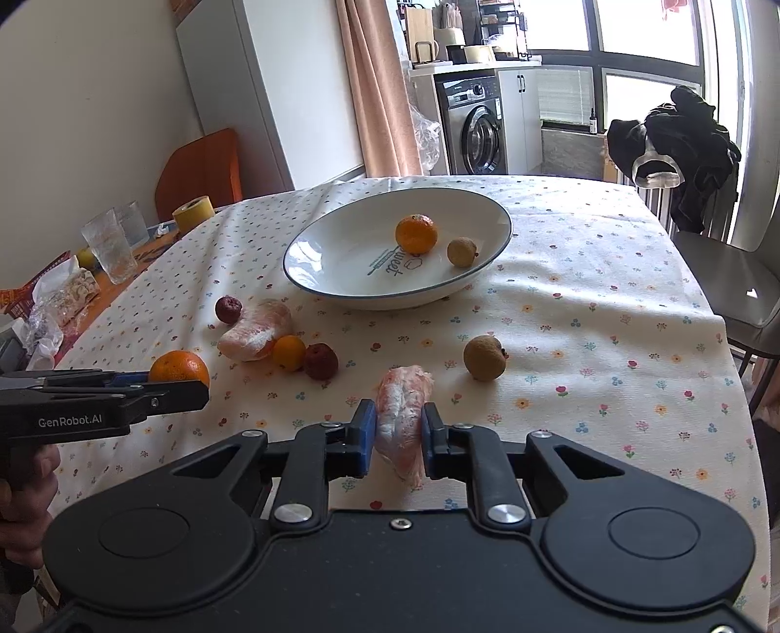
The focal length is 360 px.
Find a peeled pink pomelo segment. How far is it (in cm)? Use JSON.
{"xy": [263, 322], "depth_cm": 26.4}
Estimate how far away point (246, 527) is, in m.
0.05
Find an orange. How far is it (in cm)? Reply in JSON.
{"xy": [415, 232], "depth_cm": 32.7}
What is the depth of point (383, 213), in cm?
39.2
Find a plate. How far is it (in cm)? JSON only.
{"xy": [345, 258], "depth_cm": 36.3}
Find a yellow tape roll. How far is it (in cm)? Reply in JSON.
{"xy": [196, 212], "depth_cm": 58.3}
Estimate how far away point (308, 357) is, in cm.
24.2
